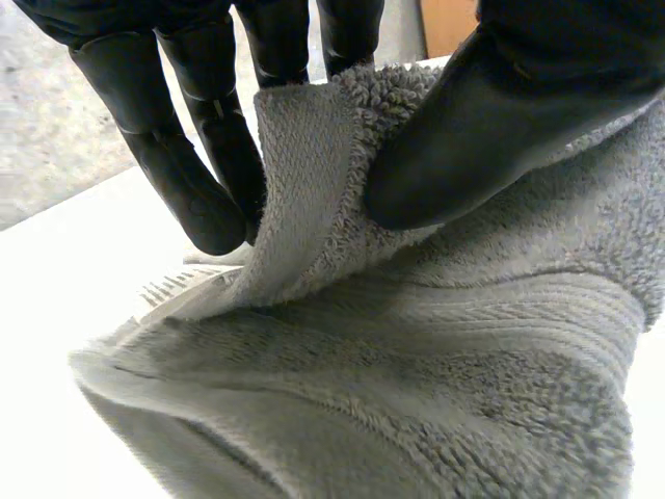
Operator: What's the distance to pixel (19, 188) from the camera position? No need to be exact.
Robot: around 53 cm
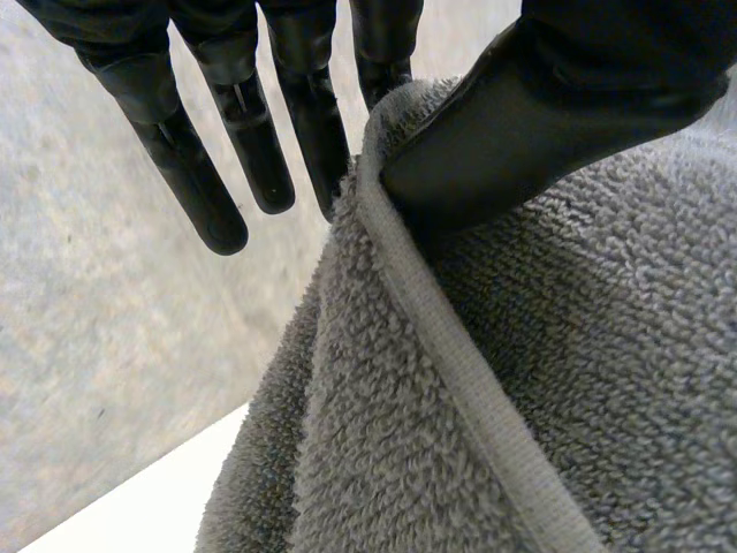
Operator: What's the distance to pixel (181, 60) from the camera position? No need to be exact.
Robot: around 61 cm
